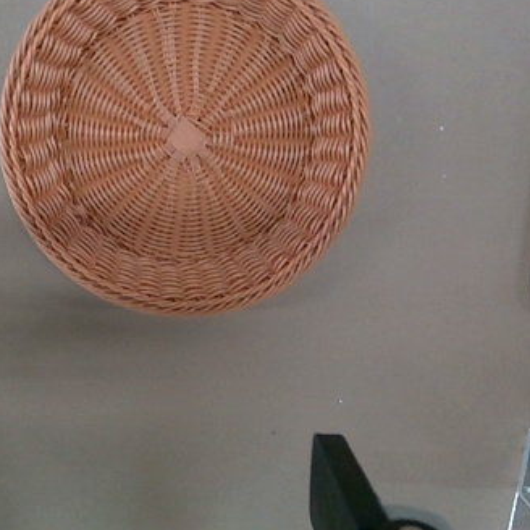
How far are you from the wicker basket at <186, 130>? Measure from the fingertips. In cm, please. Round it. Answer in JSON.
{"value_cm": 40}
